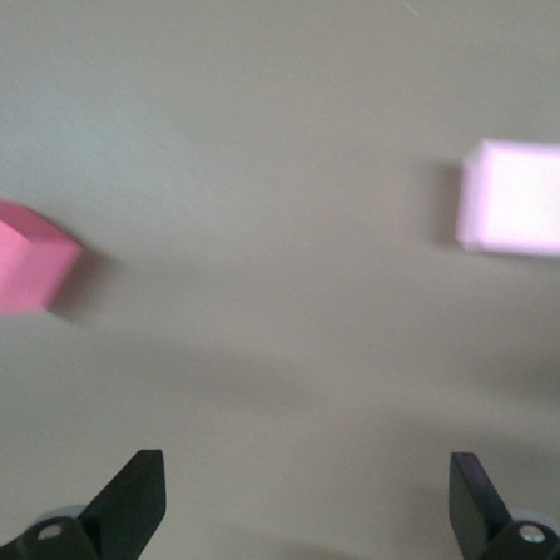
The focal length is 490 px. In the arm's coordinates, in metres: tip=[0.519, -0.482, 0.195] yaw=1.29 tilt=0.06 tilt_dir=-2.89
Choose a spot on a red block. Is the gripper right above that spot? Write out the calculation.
Red block: pixel (1, 253)
Where the gripper would land: (332, 369)
Gap right in the picture ≈ -0.210 m
Gap up in the picture ≈ 0.088 m
Picture right, in the arm's axes = (cos(yaw), sin(yaw)) = (cos(1.29), sin(1.29)) = (0.277, 0.961)
Picture up, in the arm's axes = (-sin(yaw), cos(yaw)) = (-0.961, 0.277)
Move = gap right × picture right + gap up × picture up = -0.210 × (0.277, 0.961) + 0.088 × (-0.961, 0.277) = (-0.143, -0.177) m
Goal = tip + move = (0.519, -0.482) + (-0.143, -0.177) = (0.376, -0.659) m
Length of the move = √((-0.143)² + (-0.177)²) = 0.228 m
Lined up (within 0.02 m)? 0.228 ≥ 0.02, so no
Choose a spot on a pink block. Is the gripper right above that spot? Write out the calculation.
Pink block: pixel (525, 198)
Where the gripper would land: (332, 369)
Gap right in the picture ≈ 0.123 m
Gap up in the picture ≈ 0.115 m
Picture right, in the arm's axes = (cos(yaw), sin(yaw)) = (cos(1.29), sin(1.29)) = (0.277, 0.961)
Picture up, in the arm's axes = (-sin(yaw), cos(yaw)) = (-0.961, 0.277)
Move = gap right × picture right + gap up × picture up = 0.123 × (0.277, 0.961) + 0.115 × (-0.961, 0.277) = (-0.076, 0.150) m
Goal = tip + move = (0.519, -0.482) + (-0.076, 0.150) = (0.443, -0.332) m
Length of the move = √((-0.076)² + 0.150²) = 0.168 m
Lined up (within 0.02 m)? 0.168 ≥ 0.02, so no
